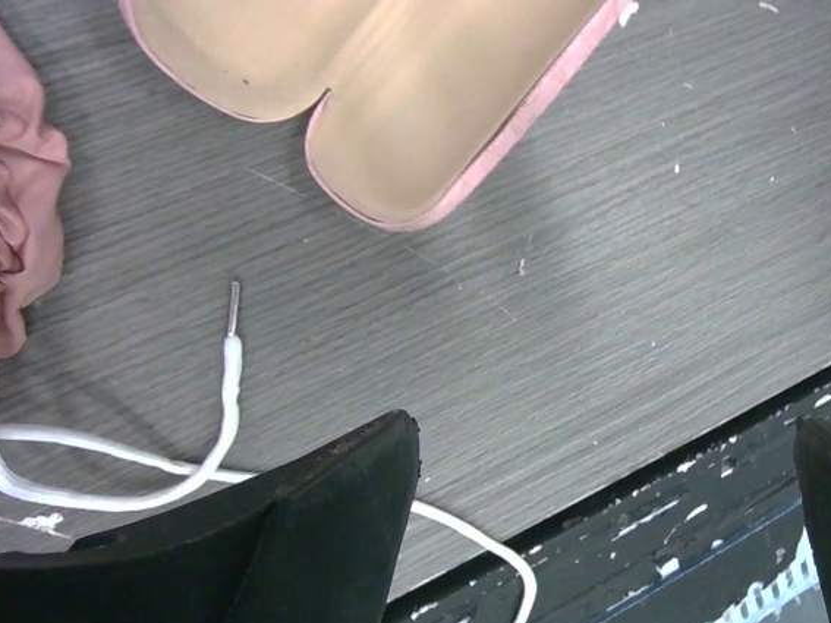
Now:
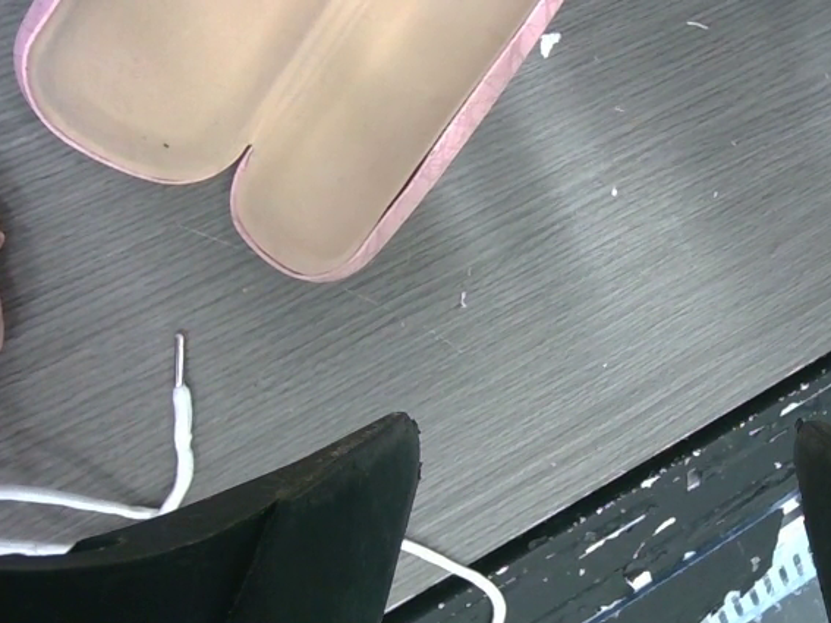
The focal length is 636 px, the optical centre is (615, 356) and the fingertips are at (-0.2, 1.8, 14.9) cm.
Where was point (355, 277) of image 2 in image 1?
[426, 232]
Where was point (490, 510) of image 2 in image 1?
[529, 486]
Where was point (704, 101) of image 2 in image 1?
[768, 85]
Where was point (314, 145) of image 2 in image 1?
[393, 95]
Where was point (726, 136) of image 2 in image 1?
[786, 122]
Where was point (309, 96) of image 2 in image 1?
[392, 44]
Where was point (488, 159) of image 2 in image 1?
[559, 124]
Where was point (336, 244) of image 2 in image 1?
[414, 194]
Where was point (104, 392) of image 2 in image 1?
[154, 337]
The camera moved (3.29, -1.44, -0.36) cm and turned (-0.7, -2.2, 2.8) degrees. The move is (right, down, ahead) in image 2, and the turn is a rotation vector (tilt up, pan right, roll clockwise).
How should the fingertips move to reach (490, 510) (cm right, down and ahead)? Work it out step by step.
Match in image 1: (529, 486)
Lens distortion: small
Corrected for the turn = (529, 486) rotated by (0.7, 2.2, -2.8) degrees = (560, 481)
Parallax in x = 560 - 490 = 70 px
Pixels from centre = 560 - 615 = -55 px
Depth = (focal length * move right - pixels from centre * move ahead) / parallax = (636 * 3.29 - (-55) * (-0.36)) / 70 = (2092.44 - 19.8) / 70 = 2072.64 / 70 = 29.6 cm
Right of the camera = (x - centre x) * depth / focal length = (490 - 615) * 29.6 / 636 = -5.8 cm
Down from the camera = (y - centre y) * depth / focal length = (510 - 356) * 29.6 / 636 = 7.2 cm
From the fingertips = (right, down, depth) - fingertips = (-5.8, 7.2, 29.6) - (-0.2, 1.8, 14.9) = (-5.6, 5.4, 14.7) cm
Between the fingers? no
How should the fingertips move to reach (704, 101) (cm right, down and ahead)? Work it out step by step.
Match in image 1: (768, 85)
Lens distortion: small
Corrected for the turn = (768, 85) rotated by (0.7, 2.2, -2.8) degrees = (781, 65)
Parallax in x = 781 - 704 = 77 px
Pixels from centre = 781 - 615 = 166 px
Depth = (focal length * move right - pixels from centre * move ahead) / parallax = (636 * 3.29 - 166 * (-0.36)) / 77 = (2092.44 - (-59.76)) / 77 = 2152.2 / 77 = 28.0 cm
Right of the camera = (x - centre x) * depth / focal length = (704 - 615) * 28.0 / 636 = 3.9 cm
Down from the camera = (y - centre y) * depth / focal length = (101 - 356) * 28.0 / 636 = -11.2 cm
From the fingertips = (right, down, depth) - fingertips = (3.9, -11.2, 28.0) - (-0.2, 1.8, 14.9) = (4.1, -13.0, 13.1) cm
Between the fingers? no
